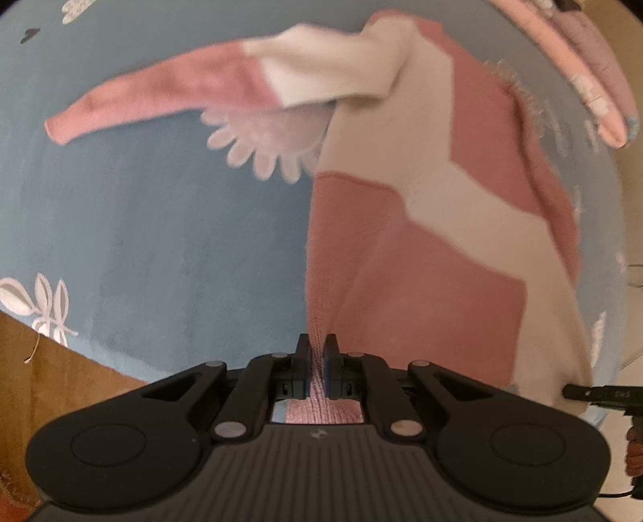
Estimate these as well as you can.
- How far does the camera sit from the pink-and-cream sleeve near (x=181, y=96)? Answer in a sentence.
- The camera is 22.2 centimeters from the pink-and-cream sleeve near (x=181, y=96).
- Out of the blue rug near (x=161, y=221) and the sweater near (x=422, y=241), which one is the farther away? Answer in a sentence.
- The sweater is farther.
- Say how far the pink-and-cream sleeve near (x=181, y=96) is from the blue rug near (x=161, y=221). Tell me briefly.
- Roughly 11.9 centimeters.
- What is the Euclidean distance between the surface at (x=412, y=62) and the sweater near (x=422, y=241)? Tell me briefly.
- 22.8 centimeters
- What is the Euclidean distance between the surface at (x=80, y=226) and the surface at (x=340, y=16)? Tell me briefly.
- Best guess: 41.1 centimeters.
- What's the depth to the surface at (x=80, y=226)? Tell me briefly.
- Somewhere near 20.5 centimeters.
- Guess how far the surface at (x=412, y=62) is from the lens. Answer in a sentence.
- The camera is 28.8 centimeters from the surface at (x=412, y=62).
